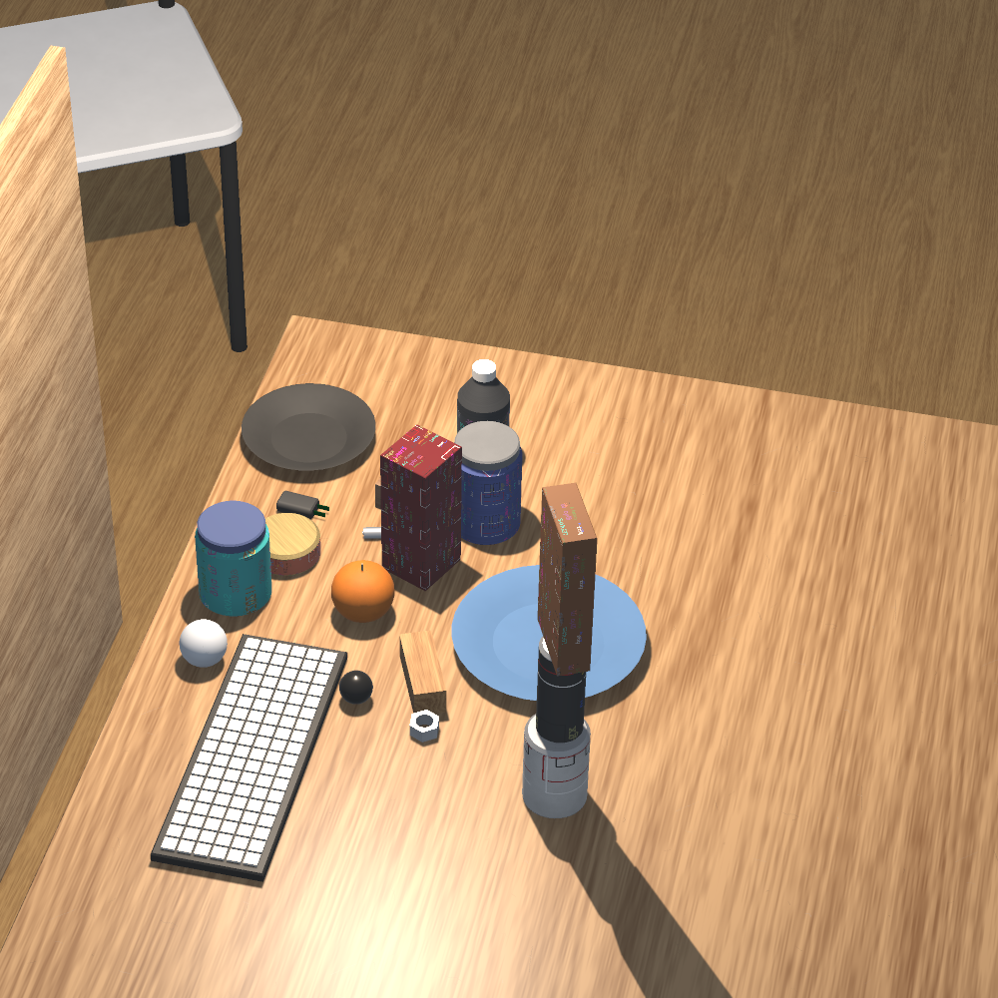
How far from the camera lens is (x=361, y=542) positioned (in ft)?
11.648

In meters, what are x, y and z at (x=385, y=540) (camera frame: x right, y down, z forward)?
(-0.139, 0.051, 3.478)

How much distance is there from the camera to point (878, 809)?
3.233 m

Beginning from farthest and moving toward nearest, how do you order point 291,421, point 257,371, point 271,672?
point 257,371 → point 291,421 → point 271,672

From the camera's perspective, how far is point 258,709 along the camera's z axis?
3.310 m

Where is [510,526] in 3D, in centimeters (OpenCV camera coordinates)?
(1.4, 3.4, 353.8)

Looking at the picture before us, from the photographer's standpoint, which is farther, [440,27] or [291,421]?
[440,27]

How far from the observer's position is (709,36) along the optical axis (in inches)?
222.31

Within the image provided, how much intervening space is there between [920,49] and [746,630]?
8.125 feet

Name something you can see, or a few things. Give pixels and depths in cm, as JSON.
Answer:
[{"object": "ball", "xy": [203, 643], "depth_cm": 334.5}, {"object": "box", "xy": [566, 578], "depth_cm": 294.5}]

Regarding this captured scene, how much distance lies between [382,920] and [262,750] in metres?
0.275

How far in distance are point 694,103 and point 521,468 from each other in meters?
2.124

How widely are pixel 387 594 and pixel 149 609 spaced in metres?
1.082

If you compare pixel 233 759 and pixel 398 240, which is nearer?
pixel 233 759

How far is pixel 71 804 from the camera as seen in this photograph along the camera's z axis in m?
3.218

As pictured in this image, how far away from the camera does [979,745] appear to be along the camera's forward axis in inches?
130.34

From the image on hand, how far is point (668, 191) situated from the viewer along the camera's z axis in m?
5.255

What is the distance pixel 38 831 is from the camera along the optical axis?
13.348 feet
